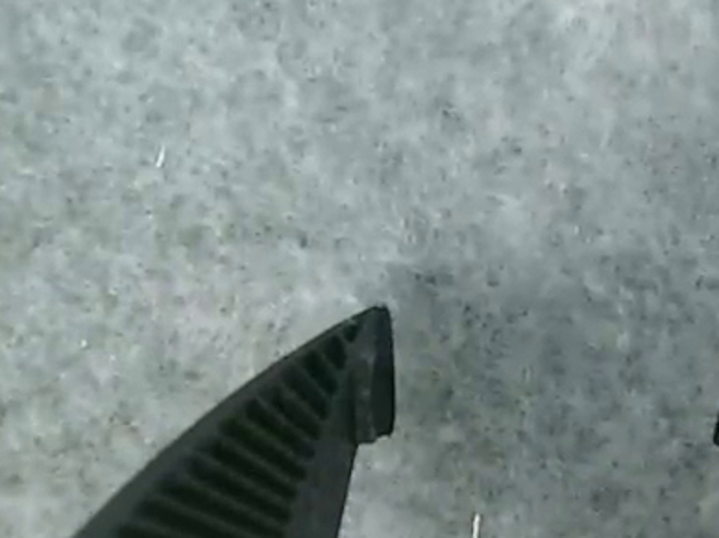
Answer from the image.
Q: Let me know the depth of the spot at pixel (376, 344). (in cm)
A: Estimated at 11.9 centimeters.
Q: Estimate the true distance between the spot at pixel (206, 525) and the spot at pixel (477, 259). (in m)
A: Estimated: 0.061 meters.
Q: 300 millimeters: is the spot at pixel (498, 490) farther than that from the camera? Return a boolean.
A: false
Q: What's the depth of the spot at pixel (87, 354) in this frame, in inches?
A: The spot at pixel (87, 354) sits about 5.3 inches away.
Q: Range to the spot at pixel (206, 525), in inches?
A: 3.6 inches or so.
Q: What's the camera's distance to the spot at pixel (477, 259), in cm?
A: 13.3 centimeters, roughly.
